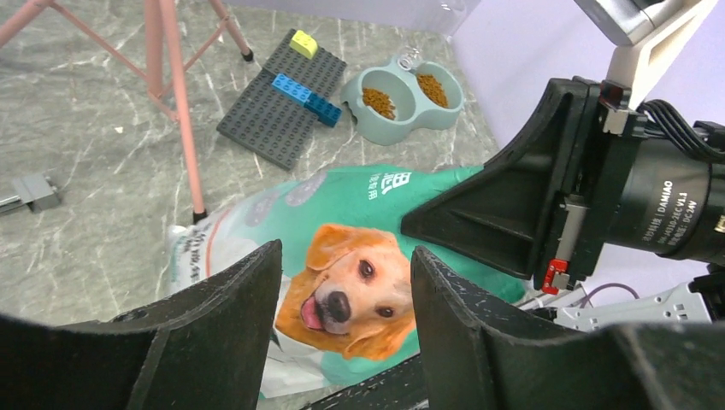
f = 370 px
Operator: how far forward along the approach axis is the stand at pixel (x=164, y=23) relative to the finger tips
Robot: 28.5 cm
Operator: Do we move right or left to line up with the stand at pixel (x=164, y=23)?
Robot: left
